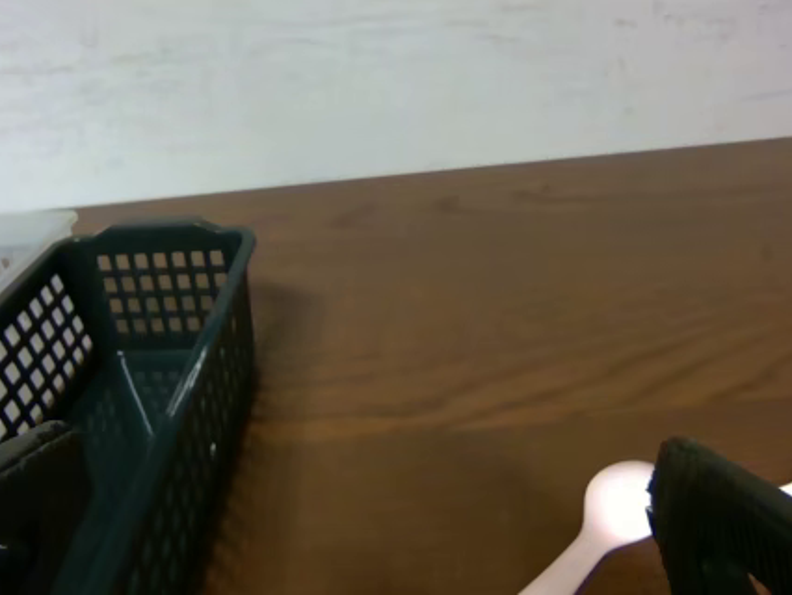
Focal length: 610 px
the container at (106, 346) forward distance from tips along the tool axis:
26cm
required lateral move for the container at (106, 346):
left
